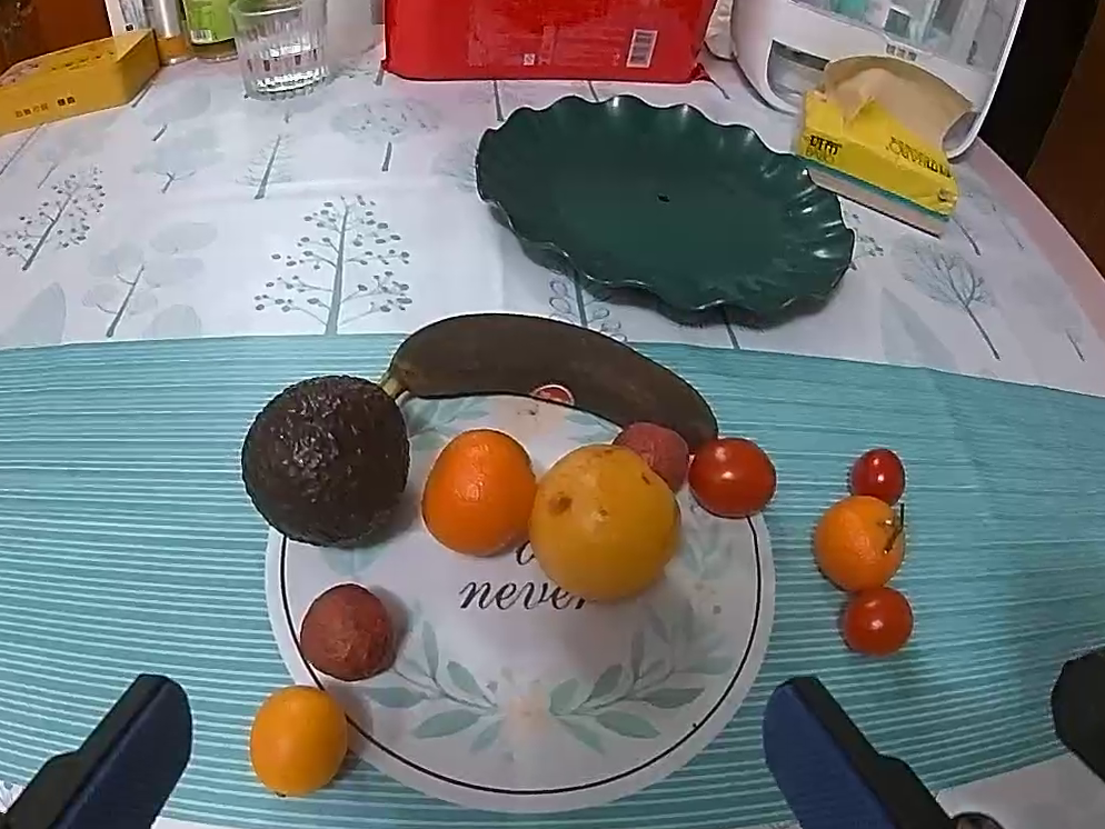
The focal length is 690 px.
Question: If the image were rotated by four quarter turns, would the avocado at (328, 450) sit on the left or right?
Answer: Left

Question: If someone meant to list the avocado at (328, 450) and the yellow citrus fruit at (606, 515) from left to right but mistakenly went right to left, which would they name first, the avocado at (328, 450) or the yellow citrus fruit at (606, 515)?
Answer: The yellow citrus fruit

